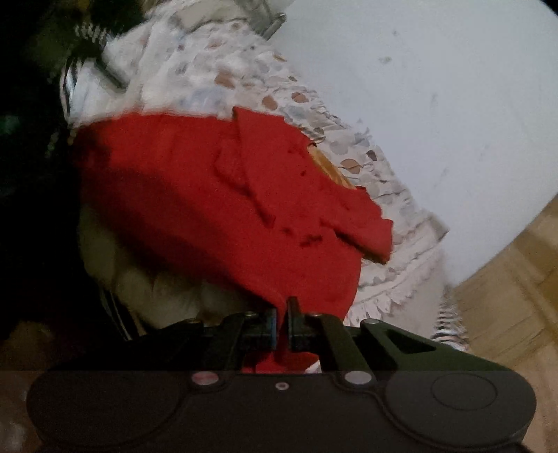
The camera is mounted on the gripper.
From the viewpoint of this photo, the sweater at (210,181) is 11.8 inches away.
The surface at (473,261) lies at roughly 51.2 inches from the camera.
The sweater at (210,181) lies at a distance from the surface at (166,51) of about 28.2 inches.
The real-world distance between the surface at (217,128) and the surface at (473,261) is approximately 63.3 inches.
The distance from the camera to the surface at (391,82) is 52.7 inches.
